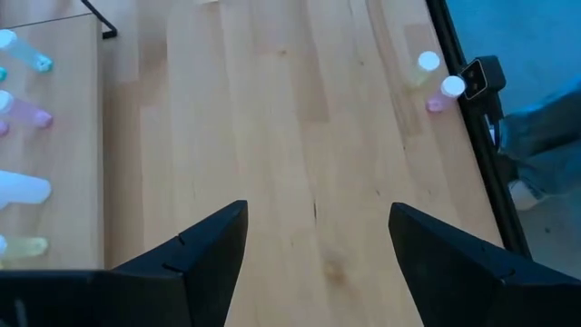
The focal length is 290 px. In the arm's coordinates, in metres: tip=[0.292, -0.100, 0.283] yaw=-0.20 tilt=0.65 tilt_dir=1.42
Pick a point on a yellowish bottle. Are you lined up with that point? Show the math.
Yellowish bottle: at (19, 248)
Spot straight below the gripper: (310, 246)
Gap right in the image ≈ -0.336 m
Gap up in the image ≈ -0.005 m
Image right, in the arm's axes = (cos(yaw), sin(yaw)) = (cos(-0.20), sin(-0.20)) = (0.980, -0.199)
Image up, in the arm's axes = (-sin(yaw), cos(yaw)) = (0.199, 0.980)
Move = gap right × image right + gap up × image up = -0.336 × (0.980, -0.199) + (-0.005) × (0.199, 0.980) = (-0.330, 0.062) m
New position = tip + move = (0.292, -0.100) + (-0.330, 0.062) = (-0.038, -0.038) m
Distance to move = √((-0.330)² + 0.062²) = 0.336 m
Lined up (within 0.02 m)? 0.336 ≥ 0.02, so no
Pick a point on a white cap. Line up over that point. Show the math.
White cap: at (452, 87)
Spot straight below the gripper: (310, 246)
Gap right in the image ≈ 0.181 m
Gap up in the image ≈ 0.190 m
Image right, in the arm's axes = (cos(yaw), sin(yaw)) = (cos(-0.20), sin(-0.20)) = (0.980, -0.199)
Image up, in the arm's axes = (-sin(yaw), cos(yaw)) = (0.199, 0.980)
Move = gap right × image right + gap up × image up = 0.181 × (0.980, -0.199) + 0.190 × (0.199, 0.980) = (0.215, 0.150) m
New position = tip + move = (0.292, -0.100) + (0.215, 0.150) = (0.507, 0.050) m
Distance to move = √(0.215² + 0.150²) = 0.262 m
Already lined up (within 0.02 m)? 0.262 ≥ 0.02, so no
